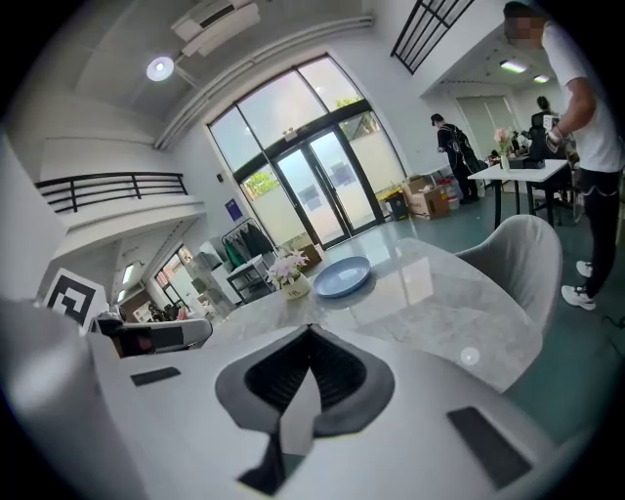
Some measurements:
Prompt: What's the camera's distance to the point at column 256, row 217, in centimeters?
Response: 327.6 cm

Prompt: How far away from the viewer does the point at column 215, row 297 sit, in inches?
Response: 131.2 in

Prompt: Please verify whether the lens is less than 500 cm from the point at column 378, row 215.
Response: yes

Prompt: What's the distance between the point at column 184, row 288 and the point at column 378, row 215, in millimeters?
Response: 6212 mm

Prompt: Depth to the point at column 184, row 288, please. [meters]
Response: 3.996 m

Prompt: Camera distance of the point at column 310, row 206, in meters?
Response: 3.182 m

